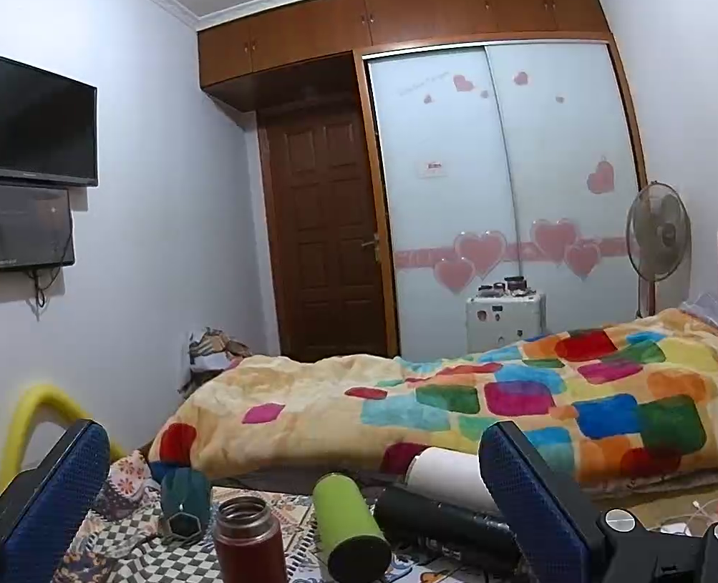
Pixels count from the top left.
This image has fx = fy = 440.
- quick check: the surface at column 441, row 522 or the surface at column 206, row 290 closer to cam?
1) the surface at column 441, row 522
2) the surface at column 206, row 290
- 1) the surface at column 441, row 522
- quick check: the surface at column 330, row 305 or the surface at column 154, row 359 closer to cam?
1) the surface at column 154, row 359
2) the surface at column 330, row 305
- 1) the surface at column 154, row 359
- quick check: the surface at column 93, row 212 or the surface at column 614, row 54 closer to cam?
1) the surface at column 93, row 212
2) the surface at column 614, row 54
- 1) the surface at column 93, row 212
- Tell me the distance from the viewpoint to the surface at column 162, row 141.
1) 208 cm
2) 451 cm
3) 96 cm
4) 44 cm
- 1) 208 cm
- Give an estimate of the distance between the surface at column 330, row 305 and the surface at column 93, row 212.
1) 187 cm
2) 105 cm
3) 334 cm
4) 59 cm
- 1) 187 cm
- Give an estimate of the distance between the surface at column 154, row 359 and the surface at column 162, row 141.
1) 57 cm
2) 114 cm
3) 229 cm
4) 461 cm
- 2) 114 cm
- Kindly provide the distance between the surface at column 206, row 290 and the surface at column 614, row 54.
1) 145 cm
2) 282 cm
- 2) 282 cm
